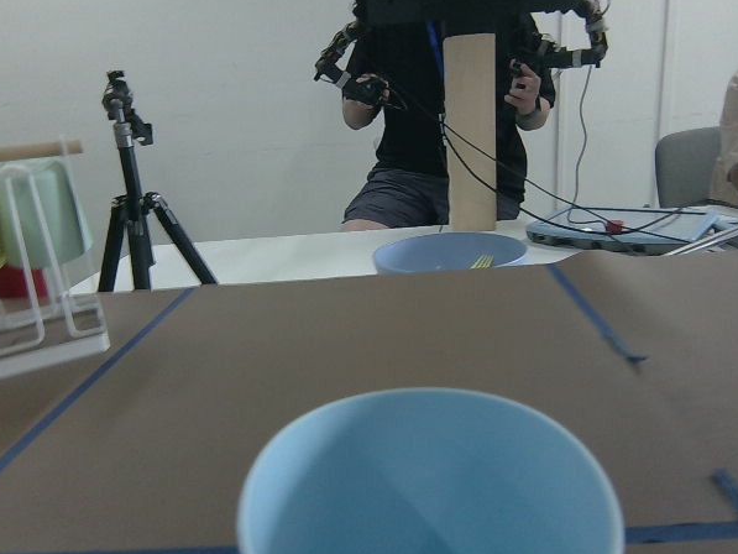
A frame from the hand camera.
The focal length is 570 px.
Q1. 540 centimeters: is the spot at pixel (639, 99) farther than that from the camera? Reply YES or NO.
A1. NO

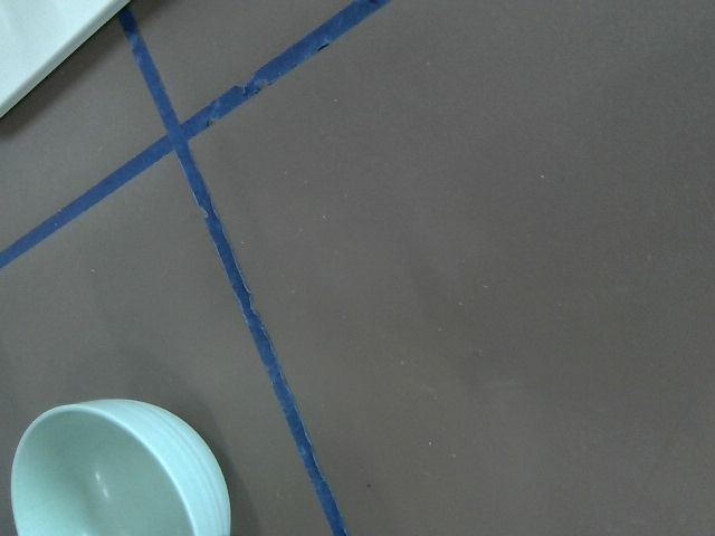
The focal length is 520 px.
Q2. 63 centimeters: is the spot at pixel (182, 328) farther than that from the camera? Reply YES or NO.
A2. NO

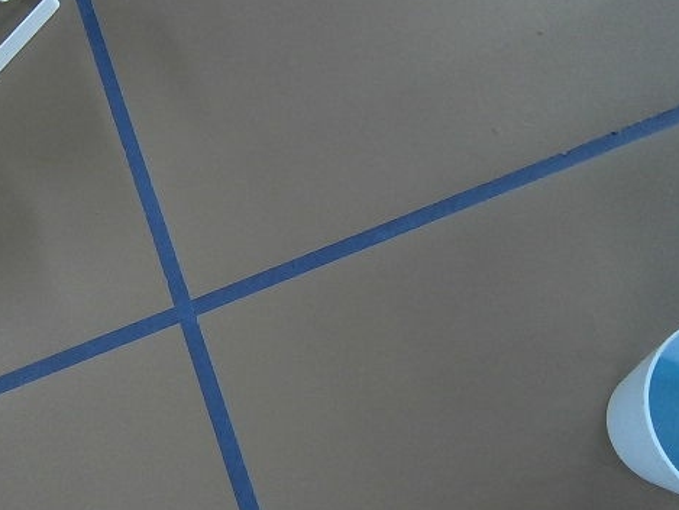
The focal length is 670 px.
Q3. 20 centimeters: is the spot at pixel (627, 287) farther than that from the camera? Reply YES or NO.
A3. YES

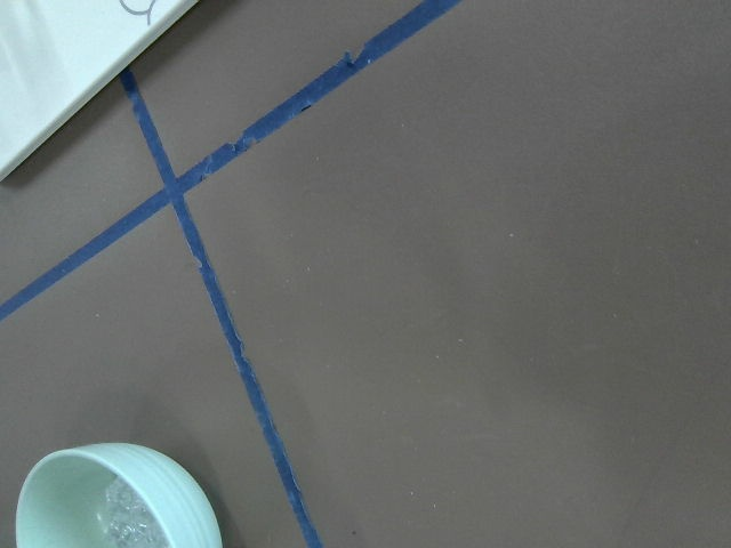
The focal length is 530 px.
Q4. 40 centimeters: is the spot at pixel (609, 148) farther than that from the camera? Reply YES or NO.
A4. NO

